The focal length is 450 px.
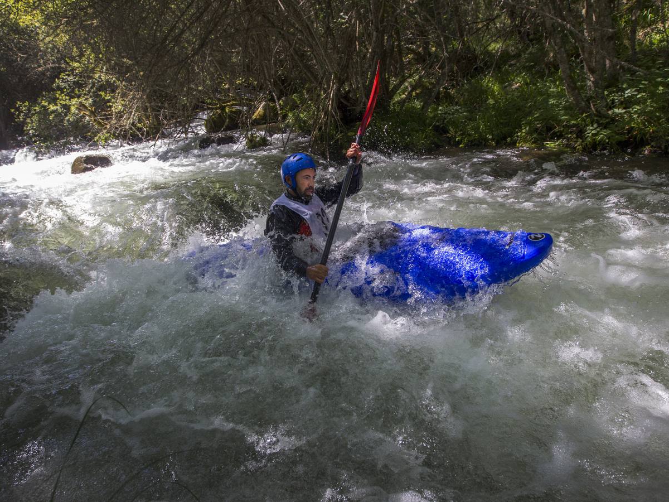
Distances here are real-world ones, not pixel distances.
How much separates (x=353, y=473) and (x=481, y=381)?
0.86 meters

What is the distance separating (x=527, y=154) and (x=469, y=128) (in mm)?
1184

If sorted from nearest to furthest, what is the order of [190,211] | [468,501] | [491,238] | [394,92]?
[468,501], [491,238], [190,211], [394,92]

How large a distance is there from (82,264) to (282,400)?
9.18ft

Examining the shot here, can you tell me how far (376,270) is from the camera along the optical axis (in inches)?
114

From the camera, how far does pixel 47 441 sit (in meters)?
2.12

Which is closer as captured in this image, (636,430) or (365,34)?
(636,430)

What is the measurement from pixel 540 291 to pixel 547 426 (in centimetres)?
115

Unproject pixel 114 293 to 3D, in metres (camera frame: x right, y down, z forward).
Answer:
(-1.72, 0.33, 3.44)

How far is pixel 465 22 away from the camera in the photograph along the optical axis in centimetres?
674

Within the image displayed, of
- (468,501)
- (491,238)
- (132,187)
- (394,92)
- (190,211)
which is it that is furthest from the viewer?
(394,92)

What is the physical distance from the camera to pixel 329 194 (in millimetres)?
3604

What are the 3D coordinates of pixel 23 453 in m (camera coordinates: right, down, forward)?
(-1.46, 0.95, 2.06)

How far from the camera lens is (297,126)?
8.04m

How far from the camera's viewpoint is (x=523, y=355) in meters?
2.48

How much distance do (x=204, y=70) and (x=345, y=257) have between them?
3477 millimetres

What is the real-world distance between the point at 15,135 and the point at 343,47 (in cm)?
1048

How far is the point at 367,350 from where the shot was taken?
2.64 metres

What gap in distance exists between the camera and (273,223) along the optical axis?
2.98 meters

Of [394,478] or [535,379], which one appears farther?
[535,379]

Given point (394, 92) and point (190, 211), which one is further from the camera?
point (394, 92)

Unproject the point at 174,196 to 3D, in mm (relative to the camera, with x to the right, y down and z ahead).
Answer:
(-2038, -691, 5613)

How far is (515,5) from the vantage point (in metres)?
4.50
